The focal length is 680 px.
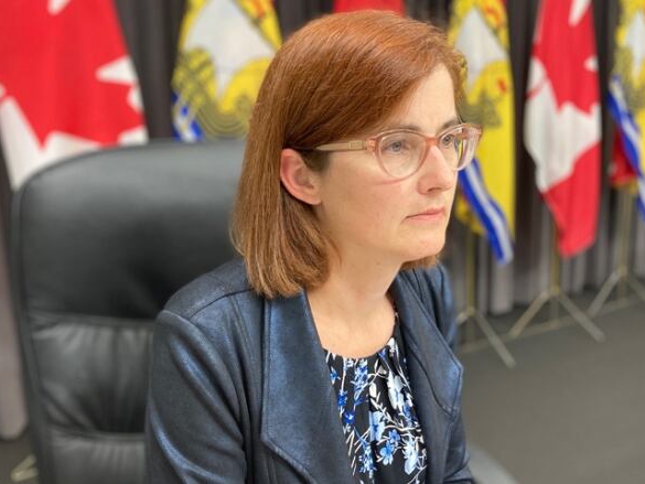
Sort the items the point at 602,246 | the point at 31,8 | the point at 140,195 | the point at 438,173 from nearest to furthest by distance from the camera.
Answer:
the point at 438,173 → the point at 140,195 → the point at 31,8 → the point at 602,246

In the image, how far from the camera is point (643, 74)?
3.27 meters

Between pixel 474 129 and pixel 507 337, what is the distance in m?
2.70

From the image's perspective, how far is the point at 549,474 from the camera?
2.27 meters

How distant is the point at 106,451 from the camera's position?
3.64 ft

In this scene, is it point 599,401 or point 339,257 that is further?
point 599,401

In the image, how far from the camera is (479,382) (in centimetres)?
299

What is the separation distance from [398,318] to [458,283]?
2.43m

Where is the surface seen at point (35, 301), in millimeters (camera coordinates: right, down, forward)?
(-434, 90, 1053)

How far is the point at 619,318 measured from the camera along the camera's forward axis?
3.65 meters

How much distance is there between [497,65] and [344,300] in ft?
7.15

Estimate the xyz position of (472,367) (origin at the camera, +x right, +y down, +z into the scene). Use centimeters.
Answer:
(70, 58, 313)

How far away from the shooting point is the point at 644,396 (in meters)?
2.78

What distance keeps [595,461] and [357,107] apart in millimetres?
1994

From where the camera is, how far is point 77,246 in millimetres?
1041

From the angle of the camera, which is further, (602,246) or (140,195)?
(602,246)

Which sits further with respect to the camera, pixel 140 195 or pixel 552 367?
pixel 552 367

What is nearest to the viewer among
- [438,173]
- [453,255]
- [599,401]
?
[438,173]

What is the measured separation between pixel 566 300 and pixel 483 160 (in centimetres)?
122

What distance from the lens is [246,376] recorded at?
906 millimetres

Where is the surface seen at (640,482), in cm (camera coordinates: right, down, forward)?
(105, 79, 219)

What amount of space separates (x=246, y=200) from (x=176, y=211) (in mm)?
197

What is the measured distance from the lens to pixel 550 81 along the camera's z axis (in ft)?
9.97
